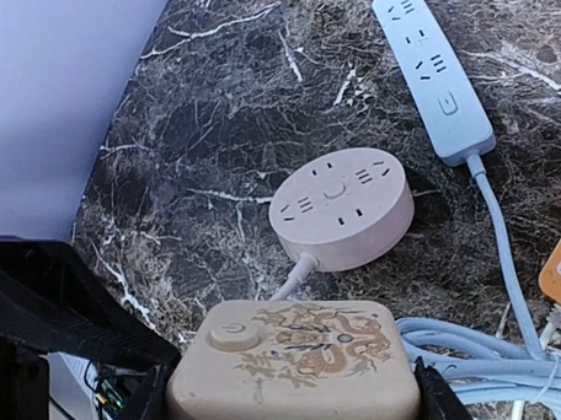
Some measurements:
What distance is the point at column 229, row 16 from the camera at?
roughly 51.5 centimetres
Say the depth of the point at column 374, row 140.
roughly 34.0 centimetres
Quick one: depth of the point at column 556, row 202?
roughly 24.0 centimetres
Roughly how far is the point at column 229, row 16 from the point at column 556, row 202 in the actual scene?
roughly 45.1 centimetres
